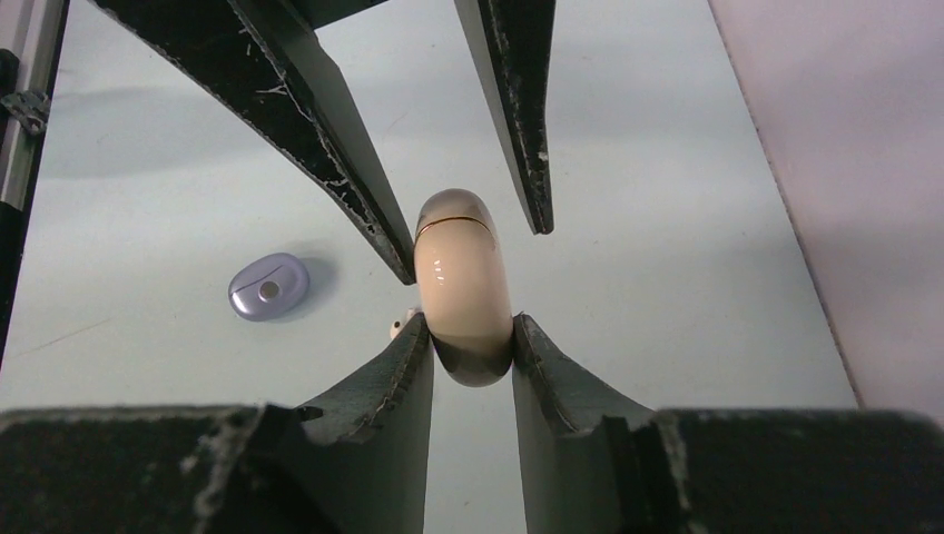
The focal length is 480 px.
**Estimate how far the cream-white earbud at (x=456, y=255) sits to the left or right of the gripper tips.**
left by 0.4 centimeters

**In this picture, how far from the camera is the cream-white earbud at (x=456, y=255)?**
11.6 centimeters

